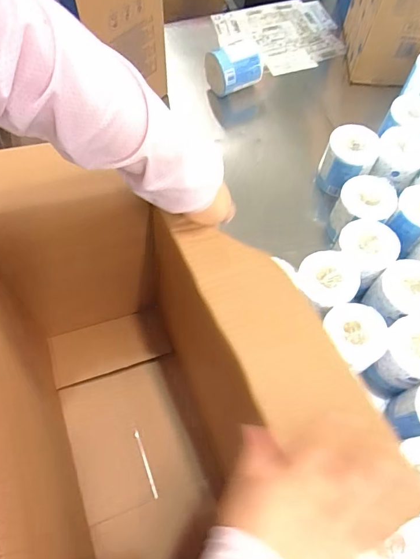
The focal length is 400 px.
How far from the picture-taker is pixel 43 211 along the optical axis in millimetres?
451

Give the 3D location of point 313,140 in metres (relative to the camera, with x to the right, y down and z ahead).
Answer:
(0.274, -0.370, 1.066)

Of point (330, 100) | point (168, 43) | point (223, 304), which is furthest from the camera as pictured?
point (168, 43)

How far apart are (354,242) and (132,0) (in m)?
0.622

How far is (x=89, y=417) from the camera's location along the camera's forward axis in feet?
2.096

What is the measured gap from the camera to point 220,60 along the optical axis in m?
0.946

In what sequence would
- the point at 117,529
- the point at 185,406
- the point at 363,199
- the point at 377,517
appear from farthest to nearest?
the point at 363,199, the point at 185,406, the point at 117,529, the point at 377,517

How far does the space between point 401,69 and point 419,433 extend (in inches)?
35.12

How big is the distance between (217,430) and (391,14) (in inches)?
38.92

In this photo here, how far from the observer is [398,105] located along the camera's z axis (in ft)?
2.806

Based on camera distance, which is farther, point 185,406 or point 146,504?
point 185,406

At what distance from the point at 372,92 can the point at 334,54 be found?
17.5 centimetres

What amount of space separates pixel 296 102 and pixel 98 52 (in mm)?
886

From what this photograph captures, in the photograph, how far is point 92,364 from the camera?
0.667 metres

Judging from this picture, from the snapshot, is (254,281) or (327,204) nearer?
(254,281)

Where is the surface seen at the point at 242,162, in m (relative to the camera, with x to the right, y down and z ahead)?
(0.076, -0.276, 0.951)

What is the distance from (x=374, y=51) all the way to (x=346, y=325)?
778mm

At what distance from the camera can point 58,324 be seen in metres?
0.682

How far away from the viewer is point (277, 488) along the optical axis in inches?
10.91

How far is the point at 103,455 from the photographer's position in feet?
2.020

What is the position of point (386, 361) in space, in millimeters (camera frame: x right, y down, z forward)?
(275, 128, 616)

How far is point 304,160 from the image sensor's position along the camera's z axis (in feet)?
3.469

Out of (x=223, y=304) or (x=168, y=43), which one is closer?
(x=223, y=304)
